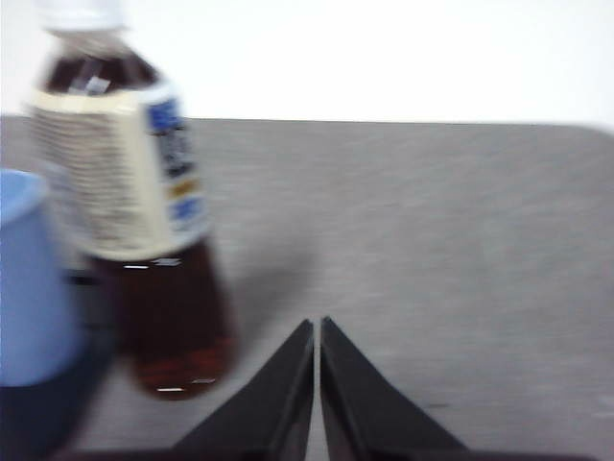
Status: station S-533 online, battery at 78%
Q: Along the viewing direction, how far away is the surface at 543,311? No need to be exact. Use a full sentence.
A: The surface at 543,311 has a depth from the camera of 31 centimeters.
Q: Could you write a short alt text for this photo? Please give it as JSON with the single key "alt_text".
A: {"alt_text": "A blurry view of a brown bottle with a cream and blue label beside a blue object on a grey surface, with dark gripper tips at the bottom edge."}
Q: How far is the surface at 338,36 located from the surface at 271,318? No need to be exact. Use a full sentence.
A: The Euclidean distance from the surface at 338,36 to the surface at 271,318 measures 48 centimeters.
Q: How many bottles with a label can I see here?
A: Just one
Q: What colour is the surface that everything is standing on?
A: Grey
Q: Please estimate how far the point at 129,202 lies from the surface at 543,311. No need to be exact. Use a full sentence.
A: A straight line from the point at 129,202 to the surface at 543,311 would be 28 centimeters long.
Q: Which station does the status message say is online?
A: S-533
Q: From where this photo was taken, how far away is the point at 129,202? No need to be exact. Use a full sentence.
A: The image puts the point at 129,202 at a depth of 19 centimeters.
